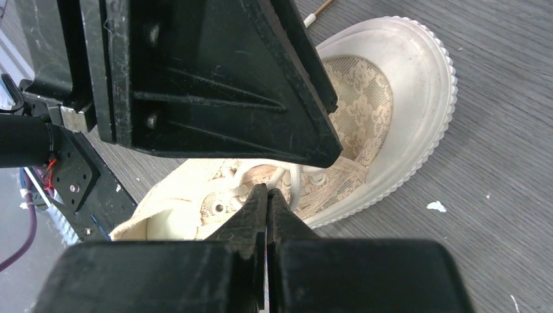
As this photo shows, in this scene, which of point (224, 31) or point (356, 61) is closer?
point (224, 31)

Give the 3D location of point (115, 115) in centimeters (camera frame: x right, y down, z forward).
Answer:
(-4.7, -1.3, 8.3)

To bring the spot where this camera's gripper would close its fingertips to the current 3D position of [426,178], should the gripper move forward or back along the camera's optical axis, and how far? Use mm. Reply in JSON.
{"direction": "forward", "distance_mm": 26}

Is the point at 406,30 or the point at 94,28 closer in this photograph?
the point at 94,28

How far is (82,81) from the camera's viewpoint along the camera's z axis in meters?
0.081

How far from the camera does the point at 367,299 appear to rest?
31 millimetres

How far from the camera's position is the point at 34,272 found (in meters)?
0.398

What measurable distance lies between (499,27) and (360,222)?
140 millimetres

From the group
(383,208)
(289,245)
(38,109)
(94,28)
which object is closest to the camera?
(289,245)

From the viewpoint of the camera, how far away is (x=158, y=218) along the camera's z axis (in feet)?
0.625

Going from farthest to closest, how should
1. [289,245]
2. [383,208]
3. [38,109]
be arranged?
[38,109], [383,208], [289,245]

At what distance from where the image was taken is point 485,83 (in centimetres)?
16.0

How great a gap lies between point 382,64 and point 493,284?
14.3 centimetres

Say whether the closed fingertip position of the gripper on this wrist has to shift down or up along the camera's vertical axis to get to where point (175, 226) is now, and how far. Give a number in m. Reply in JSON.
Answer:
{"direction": "down", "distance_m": 0.026}

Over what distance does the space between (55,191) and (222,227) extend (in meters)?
0.379

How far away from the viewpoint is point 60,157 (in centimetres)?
34.4

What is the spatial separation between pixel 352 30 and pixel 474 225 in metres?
0.133

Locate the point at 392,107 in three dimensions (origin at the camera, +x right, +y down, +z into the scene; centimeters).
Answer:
(5.8, -2.6, 13.6)

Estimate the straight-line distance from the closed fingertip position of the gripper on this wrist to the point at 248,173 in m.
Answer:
0.017

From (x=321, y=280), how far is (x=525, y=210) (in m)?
0.182

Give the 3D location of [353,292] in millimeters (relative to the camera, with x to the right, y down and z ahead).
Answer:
(9, 15, 31)

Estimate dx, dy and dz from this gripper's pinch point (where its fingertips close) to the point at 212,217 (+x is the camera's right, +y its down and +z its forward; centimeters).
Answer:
(-3.4, 1.7, 2.4)

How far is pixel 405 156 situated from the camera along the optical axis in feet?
0.466

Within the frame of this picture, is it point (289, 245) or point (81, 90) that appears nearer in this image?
point (289, 245)

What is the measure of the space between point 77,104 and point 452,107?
0.162 m

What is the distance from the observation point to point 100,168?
1.062 ft

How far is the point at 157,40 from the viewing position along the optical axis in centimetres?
7.8
